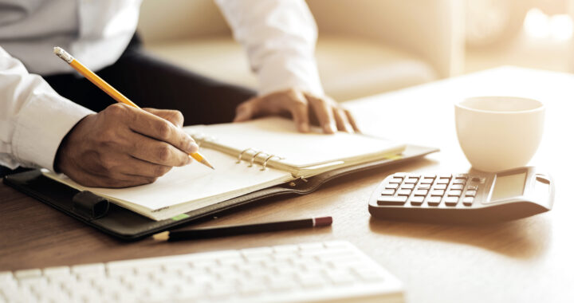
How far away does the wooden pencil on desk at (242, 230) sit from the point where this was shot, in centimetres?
68.4 cm
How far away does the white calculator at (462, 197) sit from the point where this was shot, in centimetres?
70.2 cm
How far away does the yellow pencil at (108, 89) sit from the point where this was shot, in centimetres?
77.0 cm
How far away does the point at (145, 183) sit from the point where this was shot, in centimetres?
75.4 cm
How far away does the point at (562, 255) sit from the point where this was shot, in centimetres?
64.3 cm
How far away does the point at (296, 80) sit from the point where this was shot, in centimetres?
108.3 cm
